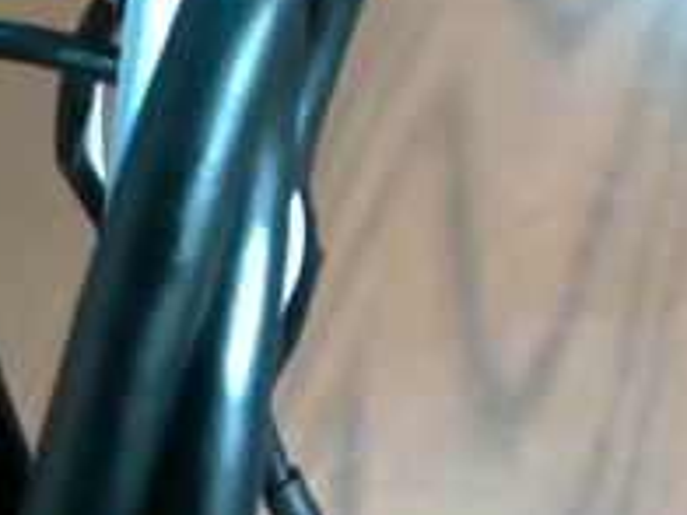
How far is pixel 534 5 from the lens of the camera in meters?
0.42

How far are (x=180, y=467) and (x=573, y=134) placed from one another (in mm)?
352

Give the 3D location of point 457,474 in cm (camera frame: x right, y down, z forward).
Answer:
(2.9, 5.9, 34.1)

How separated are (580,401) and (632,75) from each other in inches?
4.86

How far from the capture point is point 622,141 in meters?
0.41

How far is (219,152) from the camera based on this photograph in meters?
0.06

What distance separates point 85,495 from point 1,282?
24.3cm

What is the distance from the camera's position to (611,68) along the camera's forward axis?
42.2 centimetres

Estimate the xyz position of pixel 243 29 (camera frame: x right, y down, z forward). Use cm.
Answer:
(-0.6, -1.3, 6.3)

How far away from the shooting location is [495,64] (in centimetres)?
39.8

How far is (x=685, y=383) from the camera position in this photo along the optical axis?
1.276 feet

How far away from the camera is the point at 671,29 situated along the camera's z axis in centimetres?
44.2

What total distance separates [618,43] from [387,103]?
3.99 inches

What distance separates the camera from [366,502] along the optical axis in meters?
0.33

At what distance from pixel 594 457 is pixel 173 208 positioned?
0.32 metres

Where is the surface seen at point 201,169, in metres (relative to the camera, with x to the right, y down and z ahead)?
(-0.008, -0.005, 0.062)

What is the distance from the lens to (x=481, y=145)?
0.38m

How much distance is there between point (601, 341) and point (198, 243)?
32.8 centimetres
